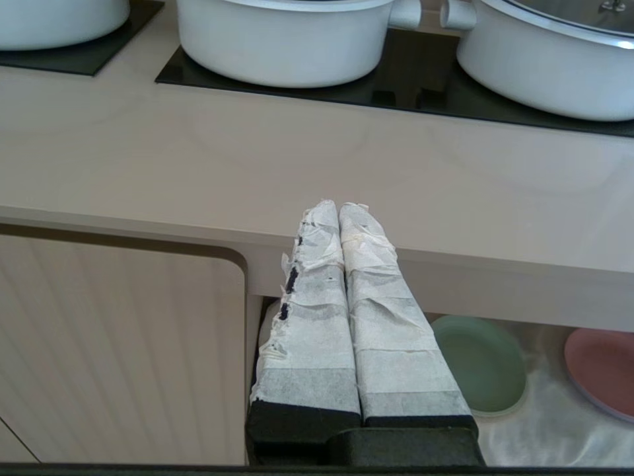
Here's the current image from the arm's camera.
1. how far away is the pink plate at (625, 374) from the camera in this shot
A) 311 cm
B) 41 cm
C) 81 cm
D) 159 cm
C
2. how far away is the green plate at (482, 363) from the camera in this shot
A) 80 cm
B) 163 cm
A
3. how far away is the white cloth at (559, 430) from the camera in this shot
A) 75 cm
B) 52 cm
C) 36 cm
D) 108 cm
A
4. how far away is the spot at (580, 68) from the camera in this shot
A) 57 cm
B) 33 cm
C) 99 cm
A
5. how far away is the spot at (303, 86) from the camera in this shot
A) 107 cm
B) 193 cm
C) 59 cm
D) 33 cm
C
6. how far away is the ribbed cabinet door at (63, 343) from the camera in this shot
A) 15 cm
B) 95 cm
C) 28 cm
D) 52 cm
D
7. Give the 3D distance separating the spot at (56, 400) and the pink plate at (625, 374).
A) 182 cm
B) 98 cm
B
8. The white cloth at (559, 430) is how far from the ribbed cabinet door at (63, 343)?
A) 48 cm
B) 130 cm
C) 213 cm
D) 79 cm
D
